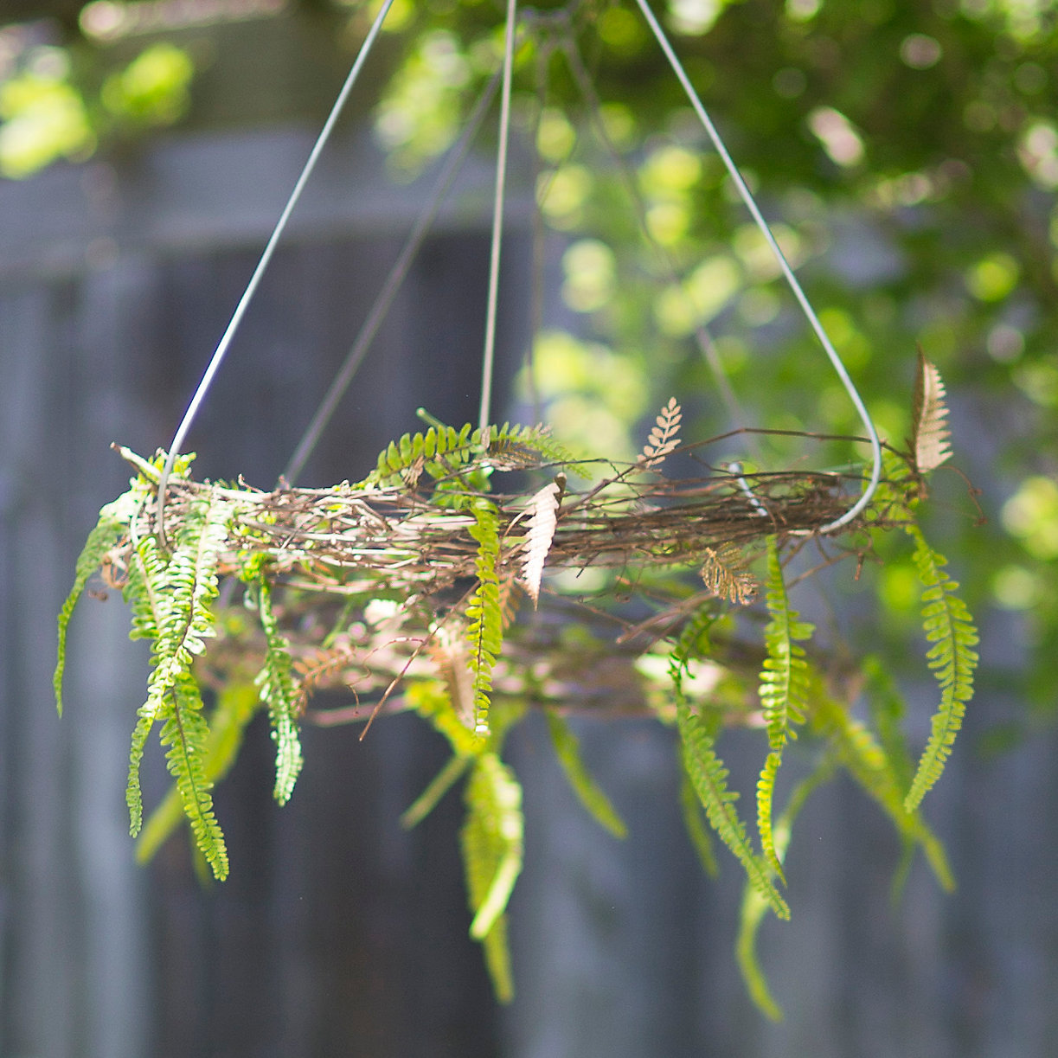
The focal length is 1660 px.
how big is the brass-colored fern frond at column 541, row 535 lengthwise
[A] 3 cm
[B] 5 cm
B

